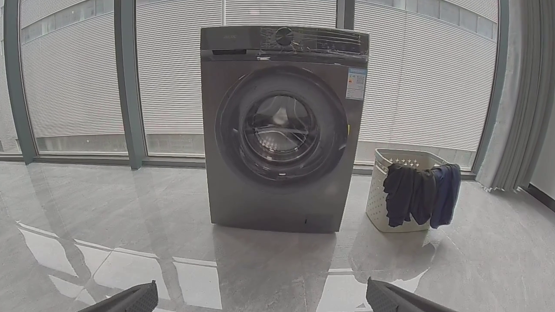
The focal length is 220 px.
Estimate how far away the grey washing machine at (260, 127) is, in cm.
81.7
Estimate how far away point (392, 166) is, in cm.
84.7
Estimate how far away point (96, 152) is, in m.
1.759
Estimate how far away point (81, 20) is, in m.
1.291
